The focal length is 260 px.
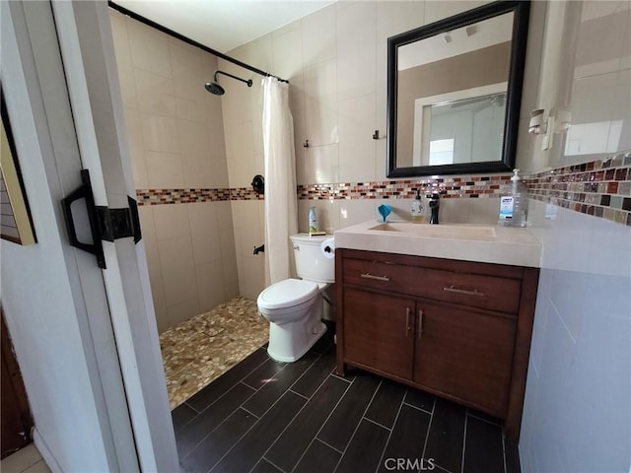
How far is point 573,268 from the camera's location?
0.62m

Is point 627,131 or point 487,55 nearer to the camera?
point 627,131

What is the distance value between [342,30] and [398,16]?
36 centimetres

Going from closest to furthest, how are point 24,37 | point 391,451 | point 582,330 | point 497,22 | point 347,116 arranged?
point 24,37
point 582,330
point 391,451
point 497,22
point 347,116

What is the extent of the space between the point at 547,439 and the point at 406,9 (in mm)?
1988

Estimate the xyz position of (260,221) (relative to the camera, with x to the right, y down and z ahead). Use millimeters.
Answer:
(-492, -138, 2314)

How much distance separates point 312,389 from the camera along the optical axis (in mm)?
1388

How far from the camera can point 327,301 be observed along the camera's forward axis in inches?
79.7

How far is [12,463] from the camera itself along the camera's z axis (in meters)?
1.01

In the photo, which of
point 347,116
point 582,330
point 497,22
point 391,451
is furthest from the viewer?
point 347,116

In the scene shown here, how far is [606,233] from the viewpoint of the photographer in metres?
0.47

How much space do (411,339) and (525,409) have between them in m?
0.45

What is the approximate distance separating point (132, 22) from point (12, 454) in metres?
2.40

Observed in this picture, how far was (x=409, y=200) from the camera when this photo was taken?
162 centimetres

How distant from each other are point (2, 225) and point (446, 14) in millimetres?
2012

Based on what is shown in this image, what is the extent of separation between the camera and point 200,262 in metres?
2.25

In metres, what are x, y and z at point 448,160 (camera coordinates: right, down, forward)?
(0.75, -0.43, 1.46)

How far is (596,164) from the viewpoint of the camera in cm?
51

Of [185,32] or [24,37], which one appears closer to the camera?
[24,37]

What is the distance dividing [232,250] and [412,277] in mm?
1843

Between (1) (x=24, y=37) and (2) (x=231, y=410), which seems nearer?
(1) (x=24, y=37)

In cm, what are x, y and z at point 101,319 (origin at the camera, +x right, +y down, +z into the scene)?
(-42, 16, 51)

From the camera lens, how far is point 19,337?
905 millimetres
